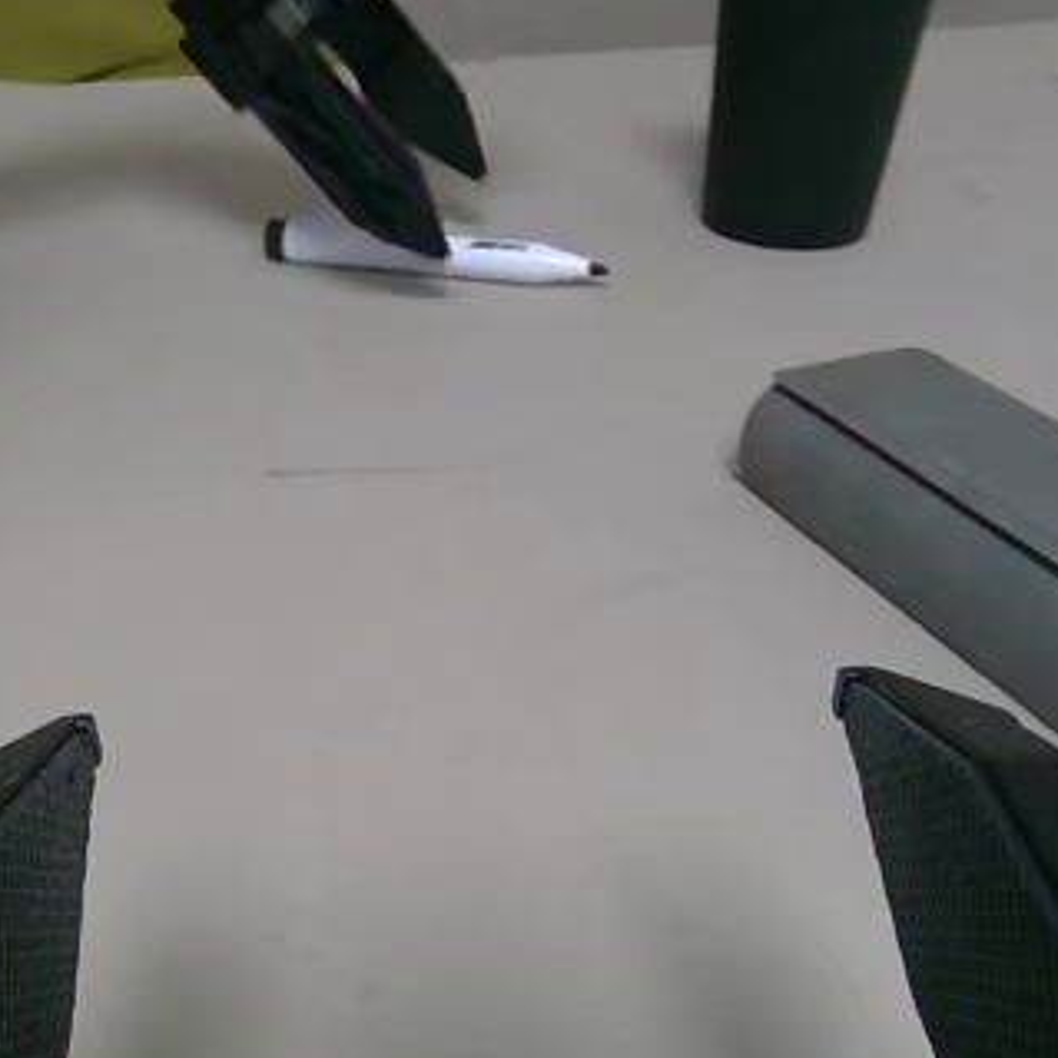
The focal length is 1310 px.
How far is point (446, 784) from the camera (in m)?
0.228
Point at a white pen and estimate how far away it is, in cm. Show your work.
Position in the image: (313, 243)
Edges: (266, 236), (609, 269)
Size in pixels = sqrt((609 - 266)**2 + (269 - 236)**2) = 345 px
Actual size ~ 11.3 cm
Depth = focal length * actual size / size in pixels = 1310 * 11.3 / 345 = 42.9 cm
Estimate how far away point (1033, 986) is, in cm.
9.1
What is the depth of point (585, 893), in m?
0.208
